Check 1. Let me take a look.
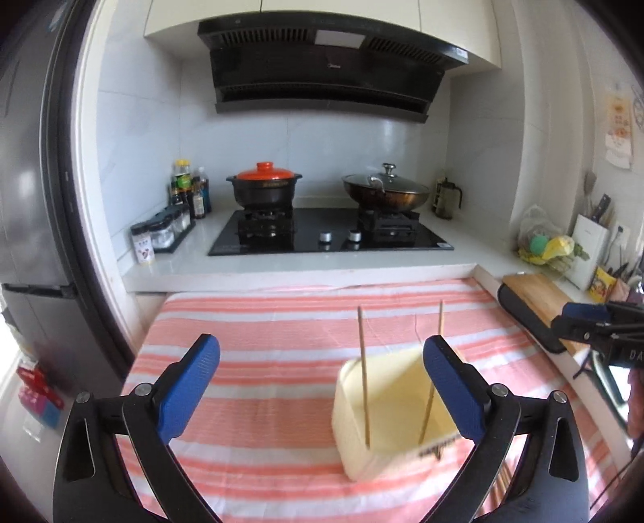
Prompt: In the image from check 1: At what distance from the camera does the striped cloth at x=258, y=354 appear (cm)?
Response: Approx. 41.8 centimeters

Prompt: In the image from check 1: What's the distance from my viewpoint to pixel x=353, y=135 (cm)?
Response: Approx. 97.8 centimeters

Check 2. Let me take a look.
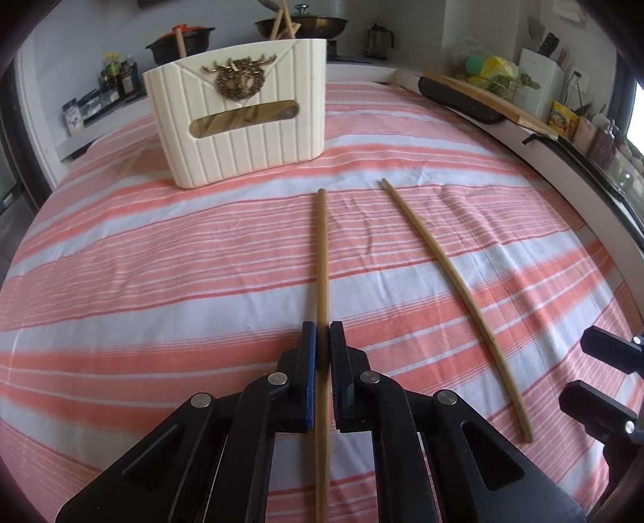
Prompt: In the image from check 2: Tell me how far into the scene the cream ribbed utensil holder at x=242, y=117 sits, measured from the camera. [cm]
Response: Approx. 17.6 centimeters

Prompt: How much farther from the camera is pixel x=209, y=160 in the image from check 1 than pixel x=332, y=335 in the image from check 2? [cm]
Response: 83.0 centimeters

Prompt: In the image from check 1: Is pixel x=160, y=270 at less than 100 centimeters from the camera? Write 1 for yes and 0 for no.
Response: 1

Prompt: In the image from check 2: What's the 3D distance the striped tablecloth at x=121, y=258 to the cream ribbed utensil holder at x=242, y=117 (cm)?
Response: Approx. 15.5 centimeters

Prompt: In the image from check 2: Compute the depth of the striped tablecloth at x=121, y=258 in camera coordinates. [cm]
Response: Approx. 15.5 centimeters

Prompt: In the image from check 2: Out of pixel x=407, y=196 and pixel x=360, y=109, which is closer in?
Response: Pixel x=407, y=196

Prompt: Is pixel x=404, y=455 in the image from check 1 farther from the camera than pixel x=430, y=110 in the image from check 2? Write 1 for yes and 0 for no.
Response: 0

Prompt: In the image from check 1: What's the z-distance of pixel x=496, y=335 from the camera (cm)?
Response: Approx. 45.1 centimeters

